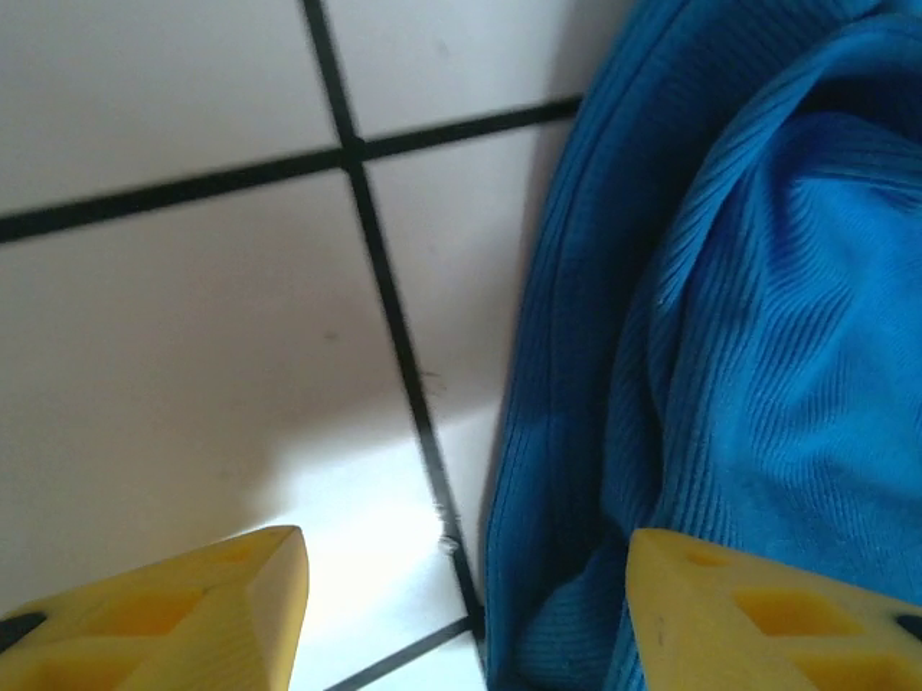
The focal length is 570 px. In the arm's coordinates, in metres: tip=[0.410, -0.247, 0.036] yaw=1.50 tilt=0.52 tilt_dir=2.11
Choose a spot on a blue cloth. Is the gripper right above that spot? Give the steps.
Blue cloth: at (715, 387)
Where the gripper would land: (416, 501)
Error right in the image: about 0.047 m
Error up in the image: about 0.025 m
Image right, in the arm's axes = (cos(yaw), sin(yaw)) = (cos(1.50), sin(1.50)) = (0.071, 0.997)
Image up, in the arm's axes = (-sin(yaw), cos(yaw)) = (-0.997, 0.071)
Move = error right * image right + error up * image up = 0.047 * (0.071, 0.997) + 0.025 * (-0.997, 0.071) = (-0.022, 0.049) m
Target = tip + move = (0.410, -0.247) + (-0.022, 0.049) = (0.388, -0.198) m
Distance to move = sqrt((-0.022)^2 + 0.049^2) = 0.054 m
Lined up (within 0.02 m)? 0.054 >= 0.02, so no
